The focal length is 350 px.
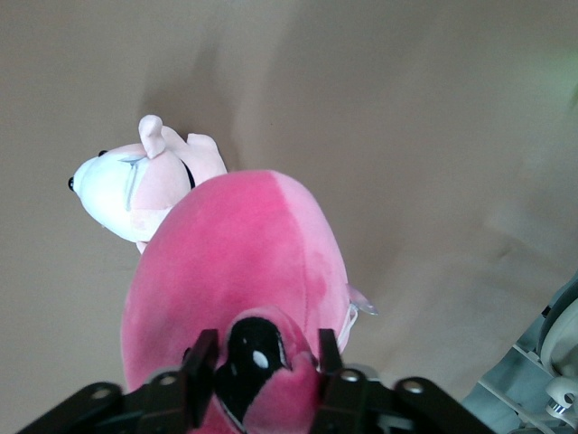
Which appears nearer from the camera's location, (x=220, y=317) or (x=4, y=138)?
(x=220, y=317)

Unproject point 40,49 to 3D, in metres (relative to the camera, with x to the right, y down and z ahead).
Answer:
(-0.301, -0.203, 0.416)

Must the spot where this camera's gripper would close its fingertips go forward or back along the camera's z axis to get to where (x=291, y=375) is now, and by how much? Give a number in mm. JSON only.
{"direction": "back", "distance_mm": 35}

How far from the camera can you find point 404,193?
546 mm

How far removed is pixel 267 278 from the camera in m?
0.173

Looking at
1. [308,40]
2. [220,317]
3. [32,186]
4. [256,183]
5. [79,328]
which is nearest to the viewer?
[220,317]

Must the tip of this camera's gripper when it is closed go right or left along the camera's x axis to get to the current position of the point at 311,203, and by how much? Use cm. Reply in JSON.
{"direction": "right", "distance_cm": 2.3}

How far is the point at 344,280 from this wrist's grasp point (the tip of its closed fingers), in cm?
5.7

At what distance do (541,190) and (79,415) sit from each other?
0.674m

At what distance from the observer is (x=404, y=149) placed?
20.33 inches

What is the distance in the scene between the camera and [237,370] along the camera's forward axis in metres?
0.138

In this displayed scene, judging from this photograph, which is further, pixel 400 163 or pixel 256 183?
pixel 400 163

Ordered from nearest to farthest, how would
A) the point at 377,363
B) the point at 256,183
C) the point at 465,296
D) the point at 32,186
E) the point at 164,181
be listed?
the point at 256,183
the point at 164,181
the point at 32,186
the point at 465,296
the point at 377,363

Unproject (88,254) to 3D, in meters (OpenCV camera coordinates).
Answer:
(-0.312, 0.055, 0.534)

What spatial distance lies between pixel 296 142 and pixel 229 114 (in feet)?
0.326

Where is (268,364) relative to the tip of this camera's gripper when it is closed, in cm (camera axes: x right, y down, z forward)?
(0.2, -0.4, -3.1)

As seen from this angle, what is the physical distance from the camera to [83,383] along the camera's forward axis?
64.1 cm

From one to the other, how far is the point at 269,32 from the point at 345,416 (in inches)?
17.64

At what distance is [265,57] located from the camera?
17.53 inches

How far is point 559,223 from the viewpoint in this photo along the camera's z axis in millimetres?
600

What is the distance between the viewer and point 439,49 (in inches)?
18.22

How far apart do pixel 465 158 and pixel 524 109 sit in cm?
10.5

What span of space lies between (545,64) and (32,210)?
2.476ft

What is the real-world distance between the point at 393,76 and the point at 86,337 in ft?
2.117

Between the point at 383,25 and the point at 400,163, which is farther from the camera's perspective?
the point at 400,163

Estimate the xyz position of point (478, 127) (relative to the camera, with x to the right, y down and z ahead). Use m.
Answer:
(0.277, -0.135, 0.514)

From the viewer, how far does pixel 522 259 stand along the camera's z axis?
623 mm
